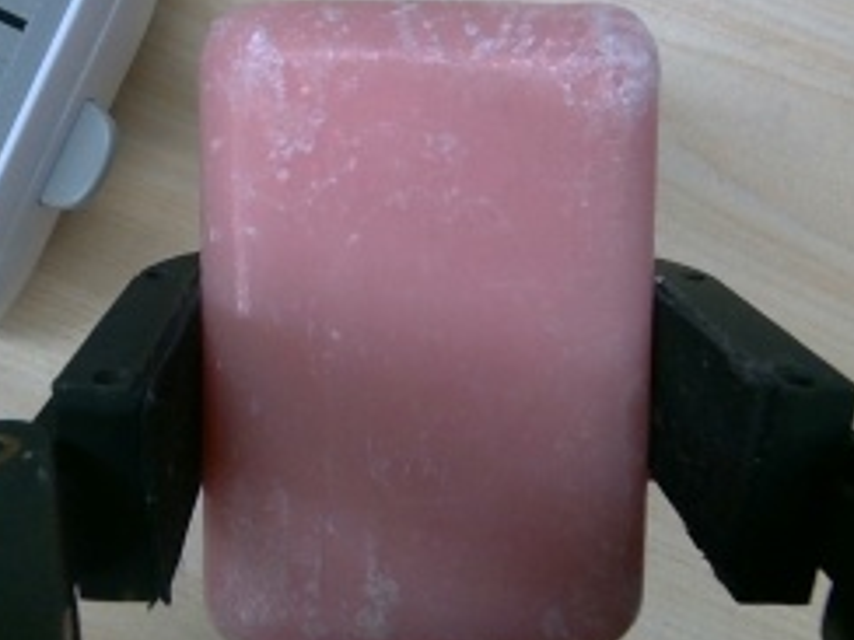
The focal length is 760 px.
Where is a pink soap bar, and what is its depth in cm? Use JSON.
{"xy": [432, 131], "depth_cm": 7.5}
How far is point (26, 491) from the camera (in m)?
0.062
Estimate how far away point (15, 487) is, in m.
0.063
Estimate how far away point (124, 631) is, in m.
0.180
